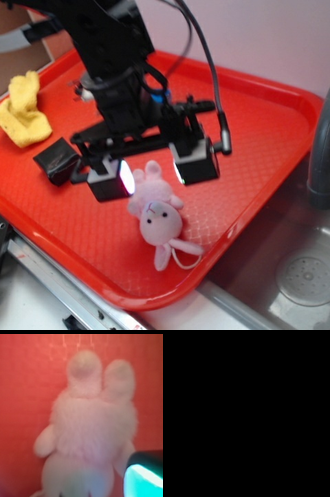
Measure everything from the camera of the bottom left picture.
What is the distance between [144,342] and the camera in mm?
120

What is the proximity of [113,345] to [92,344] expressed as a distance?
0.014 meters

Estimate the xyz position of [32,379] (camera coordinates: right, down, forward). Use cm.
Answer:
(-3.2, -2.4, 11.4)

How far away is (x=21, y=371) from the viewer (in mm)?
112

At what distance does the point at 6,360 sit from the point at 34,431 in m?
0.052

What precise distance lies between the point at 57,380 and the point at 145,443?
0.076m

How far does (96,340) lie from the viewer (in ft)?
0.381

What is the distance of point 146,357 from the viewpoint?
121 mm

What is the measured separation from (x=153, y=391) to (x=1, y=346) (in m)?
0.108

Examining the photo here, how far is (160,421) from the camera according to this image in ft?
0.422

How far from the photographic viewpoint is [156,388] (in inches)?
4.93

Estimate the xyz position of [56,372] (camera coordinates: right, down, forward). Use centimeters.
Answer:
(-1.7, -2.8, 11.5)

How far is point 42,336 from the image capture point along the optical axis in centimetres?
11.0

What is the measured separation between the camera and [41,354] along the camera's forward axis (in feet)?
0.368

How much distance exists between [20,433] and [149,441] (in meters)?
0.091

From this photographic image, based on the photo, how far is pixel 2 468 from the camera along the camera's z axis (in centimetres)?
12.0

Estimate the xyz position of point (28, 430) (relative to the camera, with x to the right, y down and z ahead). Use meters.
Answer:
(-0.036, 0.011, 0.118)
